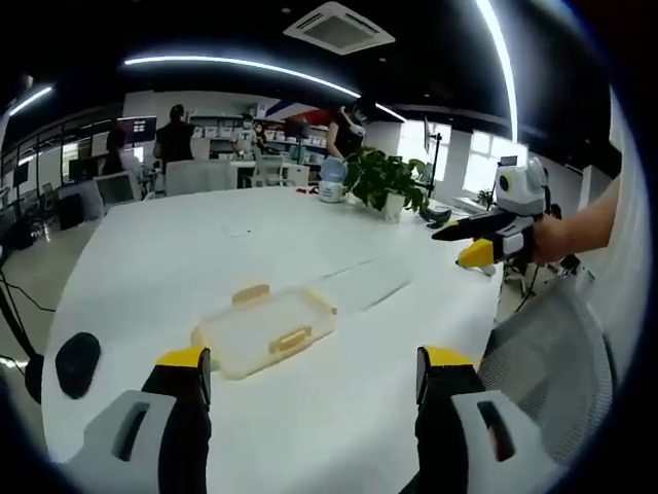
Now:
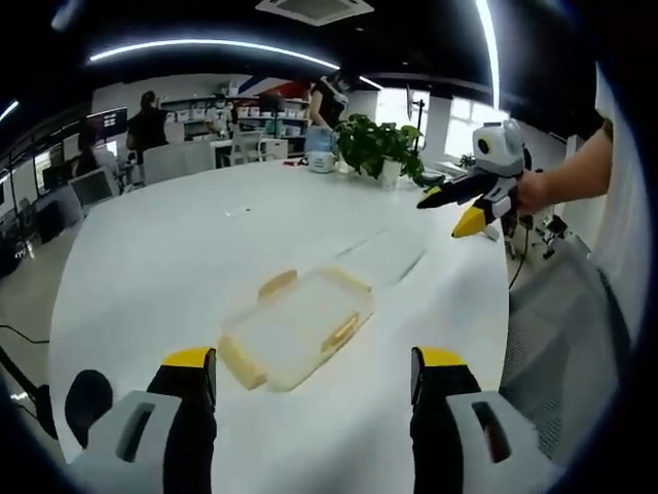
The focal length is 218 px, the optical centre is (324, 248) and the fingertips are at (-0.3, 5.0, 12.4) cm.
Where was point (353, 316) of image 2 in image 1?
[303, 328]
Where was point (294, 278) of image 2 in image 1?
[266, 292]
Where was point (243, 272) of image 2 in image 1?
[228, 282]
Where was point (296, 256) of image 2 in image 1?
[278, 275]
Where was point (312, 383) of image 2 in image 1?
[260, 377]
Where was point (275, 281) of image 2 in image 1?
[247, 291]
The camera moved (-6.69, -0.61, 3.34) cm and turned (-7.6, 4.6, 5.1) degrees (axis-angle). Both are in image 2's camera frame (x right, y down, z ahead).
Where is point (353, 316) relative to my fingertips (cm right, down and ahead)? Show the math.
Match in image 1: (303, 328)
Lens distortion: small
With the camera's turn undone = (303, 328) rotated by (7.6, -4.6, -5.1) degrees = (292, 299)
Parallax in x = 292 - 353 = -61 px
Pixels from centre = 292 - 324 = -32 px
Depth = (focal length * move right - pixels from centre * move ahead) / parallax = (218 * (-6.69) - (-32) * 3.34) / (-61) = (-1458.42 - (-106.88)) / (-61) = -1351.54 / (-61) = 22.2 cm
Right of the camera: about 3.1 cm
Down from the camera: about 7.1 cm
Offset = (right, down, depth) - fingertips = (3.1, 7.1, 22.2) - (-0.3, 5.0, 12.4) = (3.4, 2.1, 9.8) cm
Would the fingertips close on that exact spot? no
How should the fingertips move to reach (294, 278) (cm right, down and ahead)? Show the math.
Match in image 1: (266, 292)
Lens distortion: small
With the camera's turn undone = (266, 292) rotated by (7.6, -4.6, -5.1) degrees = (251, 269)
Parallax in x = 251 - 294 = -43 px
Pixels from centre = 251 - 324 = -73 px
Depth = (focal length * move right - pixels from centre * move ahead) / parallax = (218 * (-6.69) - (-73) * 3.34) / (-43) = (-1458.42 - (-243.82)) / (-43) = -1214.6 / (-43) = 28.2 cm
Right of the camera = (x - centre x) * depth / focal length = (294 - 324) * 28.2 / 218 = -3.9 cm
Down from the camera = (y - centre y) * depth / focal length = (278 - 248) * 28.2 / 218 = 3.9 cm
Offset = (right, down, depth) - fingertips = (-3.9, 3.9, 28.2) - (-0.3, 5.0, 12.4) = (-3.6, -1.1, 15.8) cm
Would the fingertips close on that exact spot? no
